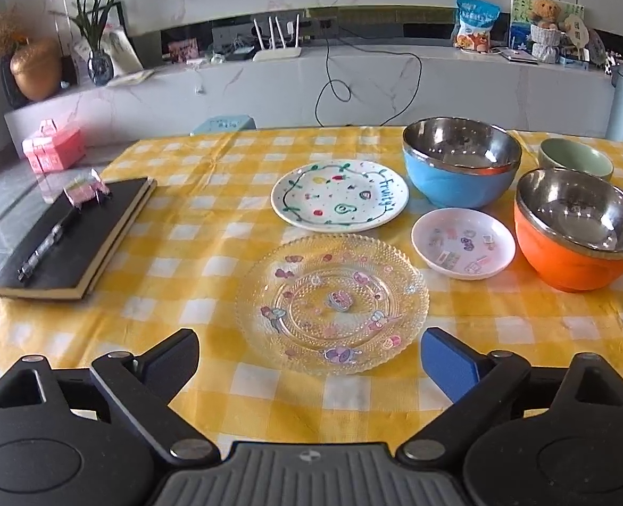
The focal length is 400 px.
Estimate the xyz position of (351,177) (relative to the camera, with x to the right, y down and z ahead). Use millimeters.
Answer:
(48, -88, 460)

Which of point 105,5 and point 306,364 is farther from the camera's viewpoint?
point 105,5

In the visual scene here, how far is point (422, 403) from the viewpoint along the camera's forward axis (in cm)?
24.0

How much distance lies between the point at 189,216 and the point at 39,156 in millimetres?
1717

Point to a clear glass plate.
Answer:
(332, 302)

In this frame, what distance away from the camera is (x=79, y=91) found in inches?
64.85

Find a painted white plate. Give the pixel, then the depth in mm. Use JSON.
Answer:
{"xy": [339, 194], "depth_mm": 433}

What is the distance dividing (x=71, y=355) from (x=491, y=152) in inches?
18.30

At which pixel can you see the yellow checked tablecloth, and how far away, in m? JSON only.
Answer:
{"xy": [212, 161], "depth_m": 0.541}

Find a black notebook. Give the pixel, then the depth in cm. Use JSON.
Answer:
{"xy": [74, 237], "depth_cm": 38.6}

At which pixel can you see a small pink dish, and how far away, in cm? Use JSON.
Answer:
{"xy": [463, 242], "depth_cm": 35.7}

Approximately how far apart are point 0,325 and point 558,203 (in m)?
0.566

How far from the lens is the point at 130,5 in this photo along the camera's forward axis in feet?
5.043

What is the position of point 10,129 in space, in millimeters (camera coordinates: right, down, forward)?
(-1781, -716, 1767)

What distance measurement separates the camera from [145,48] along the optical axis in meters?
1.735

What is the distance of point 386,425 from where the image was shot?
0.758 feet

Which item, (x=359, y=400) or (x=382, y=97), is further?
(x=382, y=97)

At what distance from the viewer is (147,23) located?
1.608 metres

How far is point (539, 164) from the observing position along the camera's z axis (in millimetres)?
401

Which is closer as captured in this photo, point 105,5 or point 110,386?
point 110,386

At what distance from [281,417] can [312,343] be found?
6.4 cm

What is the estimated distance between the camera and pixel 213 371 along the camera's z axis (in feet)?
0.890
